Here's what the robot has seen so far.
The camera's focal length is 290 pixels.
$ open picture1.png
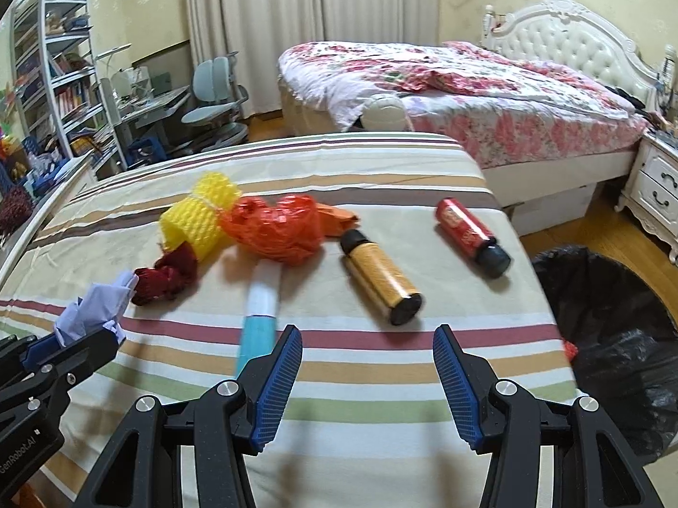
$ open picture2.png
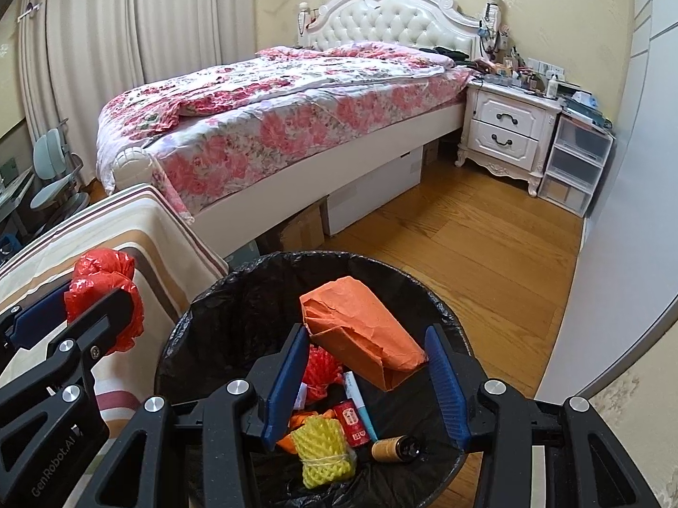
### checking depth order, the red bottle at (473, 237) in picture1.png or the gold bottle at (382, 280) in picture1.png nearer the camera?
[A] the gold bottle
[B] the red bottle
A

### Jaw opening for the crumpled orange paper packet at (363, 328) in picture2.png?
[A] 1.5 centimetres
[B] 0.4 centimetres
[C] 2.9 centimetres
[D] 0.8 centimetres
C

